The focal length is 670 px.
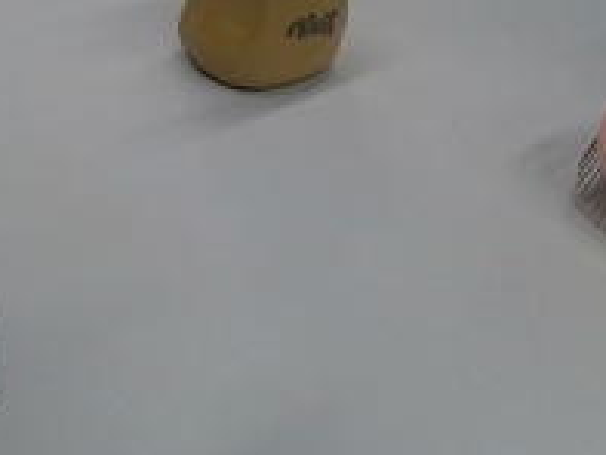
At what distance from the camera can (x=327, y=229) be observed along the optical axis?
0.256 m

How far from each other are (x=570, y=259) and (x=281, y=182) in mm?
116

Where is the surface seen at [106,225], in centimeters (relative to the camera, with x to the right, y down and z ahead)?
(-7.1, -0.1, 23.5)

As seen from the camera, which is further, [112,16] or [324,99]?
[112,16]

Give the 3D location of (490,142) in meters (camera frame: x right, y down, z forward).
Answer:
(0.089, -0.041, 0.329)

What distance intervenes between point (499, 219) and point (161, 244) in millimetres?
138

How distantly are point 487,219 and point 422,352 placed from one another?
84 millimetres

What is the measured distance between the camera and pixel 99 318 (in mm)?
202

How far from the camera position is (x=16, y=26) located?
0.344 metres

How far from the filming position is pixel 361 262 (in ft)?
0.803

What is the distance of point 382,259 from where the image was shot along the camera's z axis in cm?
24.8

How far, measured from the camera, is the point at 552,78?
40.1 centimetres

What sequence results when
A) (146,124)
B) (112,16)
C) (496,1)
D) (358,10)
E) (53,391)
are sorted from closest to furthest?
(53,391) < (146,124) < (112,16) < (358,10) < (496,1)

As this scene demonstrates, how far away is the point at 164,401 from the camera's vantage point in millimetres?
184

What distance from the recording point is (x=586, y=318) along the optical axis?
24.3 centimetres

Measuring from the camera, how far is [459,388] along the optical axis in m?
0.208

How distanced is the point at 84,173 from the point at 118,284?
6.3 cm

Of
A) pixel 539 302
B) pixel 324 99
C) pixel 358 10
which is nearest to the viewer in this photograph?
pixel 539 302

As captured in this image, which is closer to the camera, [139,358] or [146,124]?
[139,358]

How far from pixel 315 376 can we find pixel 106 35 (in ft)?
0.785

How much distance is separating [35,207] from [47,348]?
0.067 metres

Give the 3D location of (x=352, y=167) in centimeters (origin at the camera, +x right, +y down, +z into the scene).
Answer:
(2.0, -2.6, 29.1)

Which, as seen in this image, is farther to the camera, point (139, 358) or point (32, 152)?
point (32, 152)
